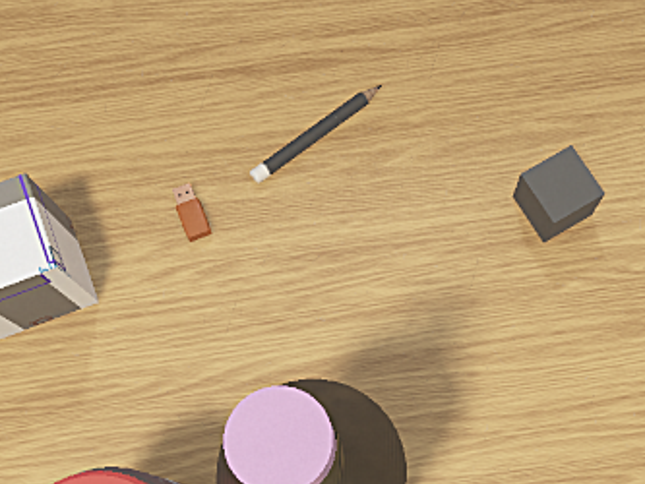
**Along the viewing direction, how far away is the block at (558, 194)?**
I'd estimate 54.4 cm.

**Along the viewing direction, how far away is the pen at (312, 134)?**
I'd estimate 59.8 cm.

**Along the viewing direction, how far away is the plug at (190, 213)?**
I'd estimate 58.6 cm.

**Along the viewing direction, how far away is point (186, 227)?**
I'd estimate 58.4 cm.

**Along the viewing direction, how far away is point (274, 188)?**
I'd estimate 59.8 cm.

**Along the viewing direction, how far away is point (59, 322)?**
I'd estimate 57.8 cm.

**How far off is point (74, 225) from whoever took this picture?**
59.8 cm from the camera.

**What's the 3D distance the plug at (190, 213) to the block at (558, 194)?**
Looks like 22.9 cm.

